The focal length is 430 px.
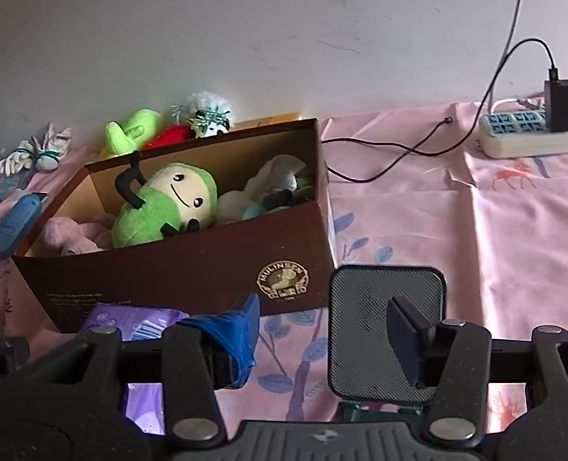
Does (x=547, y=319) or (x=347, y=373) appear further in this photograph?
(x=547, y=319)

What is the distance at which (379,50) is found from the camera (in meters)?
0.704

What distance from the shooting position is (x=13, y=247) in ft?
2.150

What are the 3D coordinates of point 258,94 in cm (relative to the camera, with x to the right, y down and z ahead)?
(-5.0, -25.5, 79.8)

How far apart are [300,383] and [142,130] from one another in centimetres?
61.3

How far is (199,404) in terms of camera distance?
0.216 ft

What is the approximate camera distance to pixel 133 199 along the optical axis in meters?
0.386

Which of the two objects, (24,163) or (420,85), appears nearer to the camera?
(420,85)

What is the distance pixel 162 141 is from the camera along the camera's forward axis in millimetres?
738

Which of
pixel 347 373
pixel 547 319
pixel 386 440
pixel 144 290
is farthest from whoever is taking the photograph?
pixel 144 290

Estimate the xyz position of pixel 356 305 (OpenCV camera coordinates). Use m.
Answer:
(0.041, 0.043, 0.248)

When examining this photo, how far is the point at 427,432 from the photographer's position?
2.26 inches

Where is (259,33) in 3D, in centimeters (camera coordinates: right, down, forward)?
(-4.9, -35.1, 72.7)

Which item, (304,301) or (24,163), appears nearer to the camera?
(304,301)

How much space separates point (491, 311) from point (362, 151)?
0.371 m

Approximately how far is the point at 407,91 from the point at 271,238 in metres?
0.520

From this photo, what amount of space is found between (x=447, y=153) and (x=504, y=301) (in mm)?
294

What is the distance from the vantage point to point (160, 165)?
0.542 meters

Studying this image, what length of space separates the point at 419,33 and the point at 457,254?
1.480ft

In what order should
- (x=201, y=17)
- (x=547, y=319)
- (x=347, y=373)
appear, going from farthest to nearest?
1. (x=201, y=17)
2. (x=547, y=319)
3. (x=347, y=373)

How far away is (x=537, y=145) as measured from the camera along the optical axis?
50.8 centimetres

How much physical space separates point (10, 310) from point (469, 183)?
0.631 metres

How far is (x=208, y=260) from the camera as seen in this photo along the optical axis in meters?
0.351
